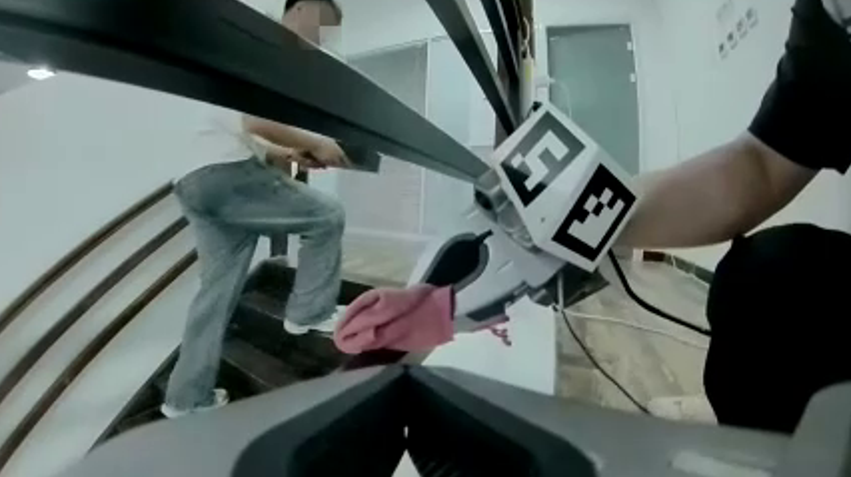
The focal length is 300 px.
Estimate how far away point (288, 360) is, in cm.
107.7
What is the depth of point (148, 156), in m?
0.978
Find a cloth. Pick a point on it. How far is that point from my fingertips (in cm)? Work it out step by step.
Where the fingertips would meet: pixel (426, 361), depth ≈ 11.0 cm
Cloth: pixel (392, 318), depth ≈ 20.7 cm
Forward = object depth − fingertip depth = 20.7 − 11.0 = 9.7 cm
Right of the fingertips ≈ -1.7 cm
Down from the fingertips ≈ 1.4 cm
Total distance = √(forward² + right² + down²) = √(9.7² + (-1.7)² + 1.4²) = 9.9 cm
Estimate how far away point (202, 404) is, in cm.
79.2
